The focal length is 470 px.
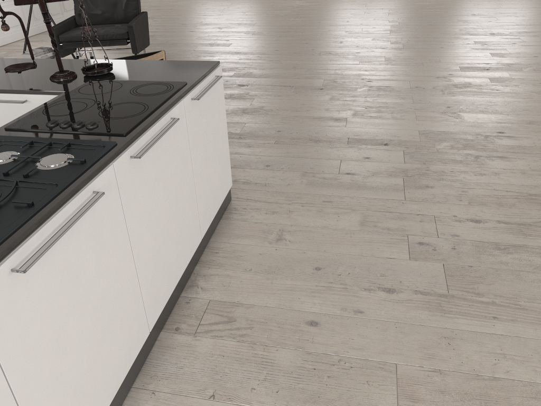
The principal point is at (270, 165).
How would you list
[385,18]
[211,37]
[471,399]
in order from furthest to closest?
[385,18] > [211,37] > [471,399]

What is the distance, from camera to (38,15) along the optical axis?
818cm

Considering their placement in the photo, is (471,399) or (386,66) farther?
(386,66)

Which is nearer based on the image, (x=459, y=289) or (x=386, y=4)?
(x=459, y=289)

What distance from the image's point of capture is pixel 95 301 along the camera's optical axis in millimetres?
1475

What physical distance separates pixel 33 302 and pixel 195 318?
98cm

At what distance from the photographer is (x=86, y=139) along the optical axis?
166cm

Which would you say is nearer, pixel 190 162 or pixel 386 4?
pixel 190 162

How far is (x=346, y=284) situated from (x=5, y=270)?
5.05 ft

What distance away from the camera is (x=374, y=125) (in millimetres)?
3950

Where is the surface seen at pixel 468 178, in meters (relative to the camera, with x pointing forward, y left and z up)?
(3.08, -1.31, -0.08)

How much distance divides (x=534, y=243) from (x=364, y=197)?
0.95 m

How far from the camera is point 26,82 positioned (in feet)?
7.71

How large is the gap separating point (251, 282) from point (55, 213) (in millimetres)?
1196

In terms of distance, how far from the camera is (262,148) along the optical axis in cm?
363

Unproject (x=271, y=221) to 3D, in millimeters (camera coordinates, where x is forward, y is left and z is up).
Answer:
(2726, -8, -328)

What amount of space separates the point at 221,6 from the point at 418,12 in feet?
13.8

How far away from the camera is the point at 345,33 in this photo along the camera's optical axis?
7.26 metres

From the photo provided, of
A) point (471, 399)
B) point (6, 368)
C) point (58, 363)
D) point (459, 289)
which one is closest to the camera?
point (6, 368)

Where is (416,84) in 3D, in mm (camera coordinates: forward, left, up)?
(4873, -1524, 848)

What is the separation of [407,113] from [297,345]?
277 centimetres

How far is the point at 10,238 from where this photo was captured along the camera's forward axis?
3.74 feet

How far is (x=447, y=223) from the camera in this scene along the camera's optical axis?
2635 millimetres
